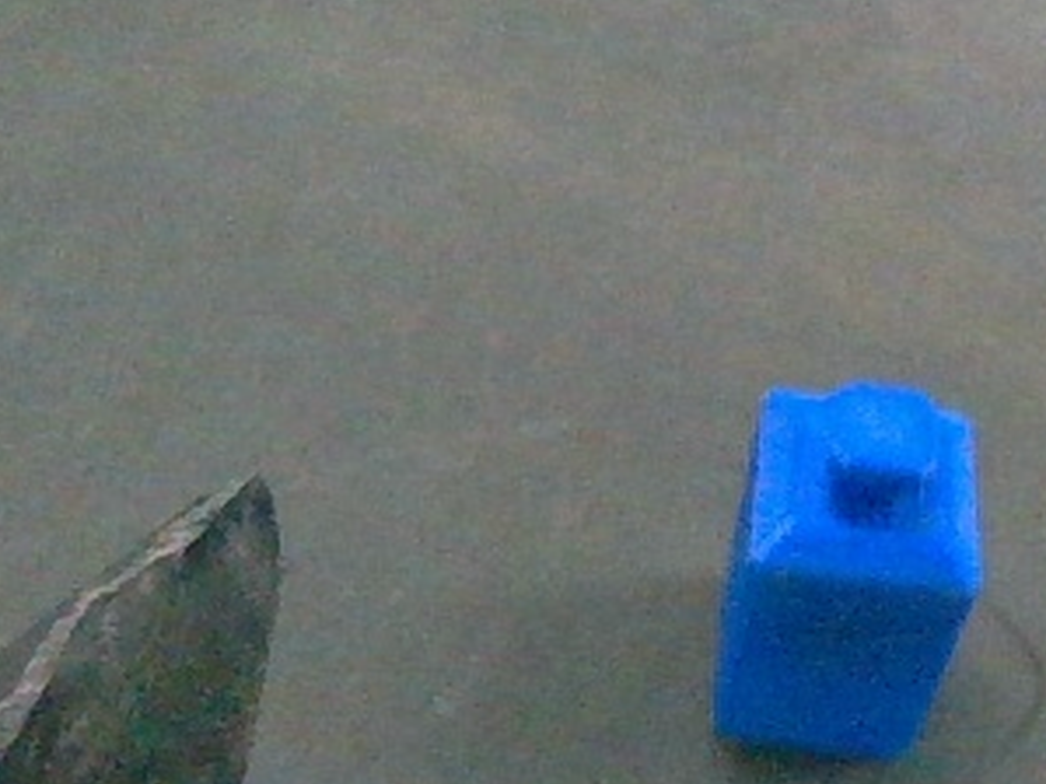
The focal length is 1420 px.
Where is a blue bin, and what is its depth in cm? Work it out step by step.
Position in the image: (855, 575)
Edge pixels: (733, 556), (979, 585)
Size in the image = sqrt((979 - 733)^2 + (585 - 556)^2) = 248 px
True size: about 4.8 cm
Depth = focal length * true size / size in the image = 1420 * 4.8 / 248 = 27.5 cm
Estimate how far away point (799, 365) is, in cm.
41.2
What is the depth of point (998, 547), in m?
0.370
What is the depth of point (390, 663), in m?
0.324
